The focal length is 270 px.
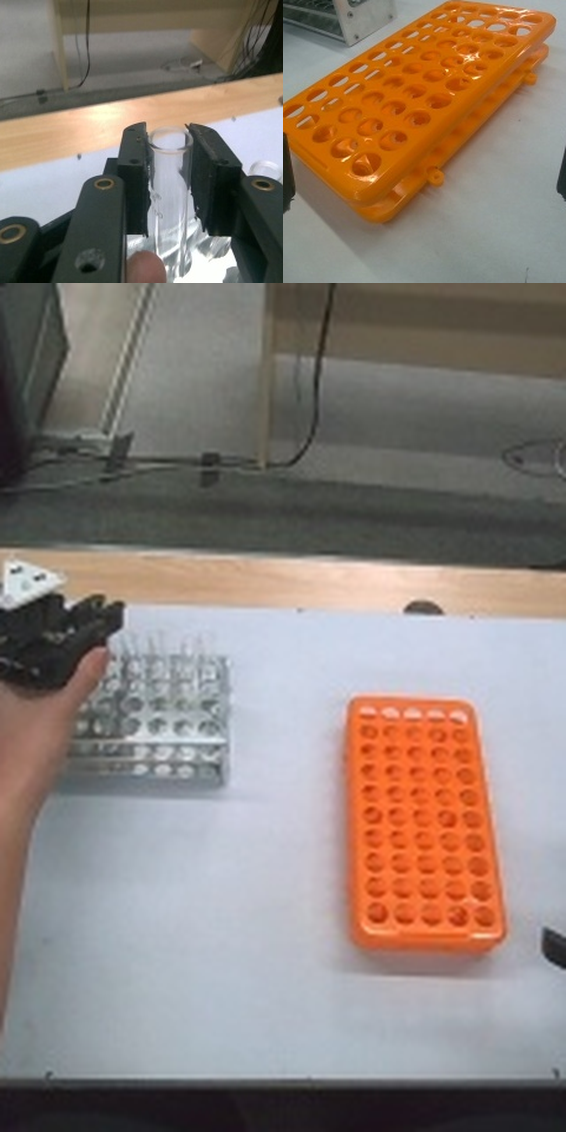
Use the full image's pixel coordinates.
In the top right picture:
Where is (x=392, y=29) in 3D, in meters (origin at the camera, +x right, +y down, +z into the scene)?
(-0.047, -0.164, 0.390)

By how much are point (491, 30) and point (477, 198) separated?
154 millimetres

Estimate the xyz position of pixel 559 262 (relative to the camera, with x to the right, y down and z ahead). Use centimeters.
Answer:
(7.6, 6.9, 15.7)

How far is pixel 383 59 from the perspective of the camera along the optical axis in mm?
234

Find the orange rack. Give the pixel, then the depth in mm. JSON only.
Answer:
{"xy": [411, 106], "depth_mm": 186}

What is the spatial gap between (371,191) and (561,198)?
126 mm

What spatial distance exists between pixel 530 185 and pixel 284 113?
19.3 centimetres

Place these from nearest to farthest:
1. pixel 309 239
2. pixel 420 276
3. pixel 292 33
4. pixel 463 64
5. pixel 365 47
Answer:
pixel 420 276 < pixel 309 239 < pixel 463 64 < pixel 365 47 < pixel 292 33

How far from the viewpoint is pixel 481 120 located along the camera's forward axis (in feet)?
0.701

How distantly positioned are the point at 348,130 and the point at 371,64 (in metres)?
0.081

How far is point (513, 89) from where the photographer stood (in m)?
0.238

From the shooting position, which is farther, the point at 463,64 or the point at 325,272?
the point at 463,64

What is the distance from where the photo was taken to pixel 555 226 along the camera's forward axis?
0.563ft

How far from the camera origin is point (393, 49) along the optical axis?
24.5 cm

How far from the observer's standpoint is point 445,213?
185 millimetres

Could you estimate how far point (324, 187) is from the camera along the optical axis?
21.0cm

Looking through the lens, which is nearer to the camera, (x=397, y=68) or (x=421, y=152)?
(x=421, y=152)

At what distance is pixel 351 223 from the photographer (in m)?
0.186
